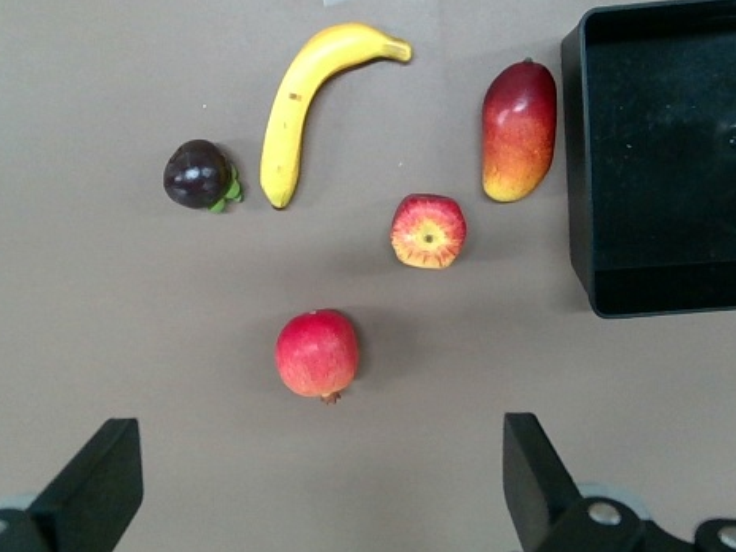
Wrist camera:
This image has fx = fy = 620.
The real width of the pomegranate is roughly 7.4 centimeters.
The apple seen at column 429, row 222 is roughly 6.3 centimeters across.
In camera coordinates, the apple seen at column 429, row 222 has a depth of 52.0 centimeters.
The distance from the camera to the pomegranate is 54.2 centimeters.
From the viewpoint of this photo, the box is 54.5 centimeters away.
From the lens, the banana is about 52.9 centimeters away.
